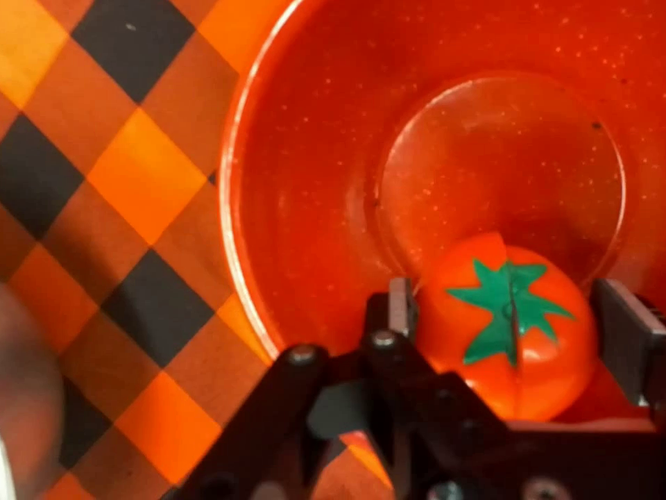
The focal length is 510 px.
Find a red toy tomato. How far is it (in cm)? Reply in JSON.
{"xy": [521, 355], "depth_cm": 14.0}
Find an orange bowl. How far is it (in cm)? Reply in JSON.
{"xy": [610, 129], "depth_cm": 17.8}
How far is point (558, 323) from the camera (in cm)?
14.6
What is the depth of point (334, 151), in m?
0.180
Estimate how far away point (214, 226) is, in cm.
21.2
